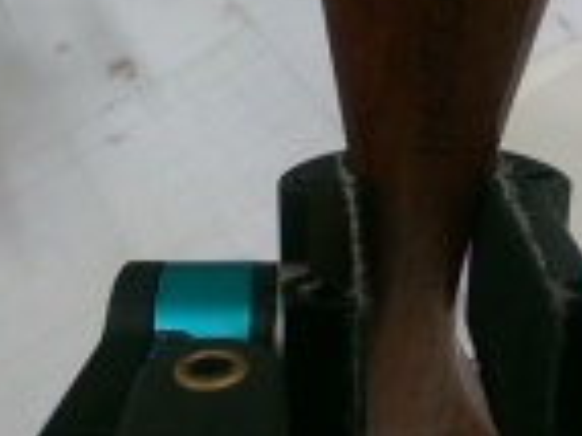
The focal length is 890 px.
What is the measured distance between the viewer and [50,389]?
0.405 m

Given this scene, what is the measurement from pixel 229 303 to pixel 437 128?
27mm

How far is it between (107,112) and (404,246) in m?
0.424

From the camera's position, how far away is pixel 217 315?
0.083 m

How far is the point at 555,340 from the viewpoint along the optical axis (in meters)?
0.076

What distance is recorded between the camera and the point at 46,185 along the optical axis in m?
0.483

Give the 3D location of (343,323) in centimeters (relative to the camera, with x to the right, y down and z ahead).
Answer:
(0.5, 0.9, 7.5)

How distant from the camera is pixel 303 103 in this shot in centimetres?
46.8

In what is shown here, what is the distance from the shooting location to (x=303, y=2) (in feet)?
1.687

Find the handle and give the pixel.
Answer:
(421, 95)

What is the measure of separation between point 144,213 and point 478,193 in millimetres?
367

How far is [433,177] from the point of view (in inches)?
3.69

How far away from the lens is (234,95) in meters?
0.485

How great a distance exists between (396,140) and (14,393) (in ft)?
1.177

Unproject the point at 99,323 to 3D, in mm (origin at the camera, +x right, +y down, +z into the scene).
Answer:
(-89, 49, 420)
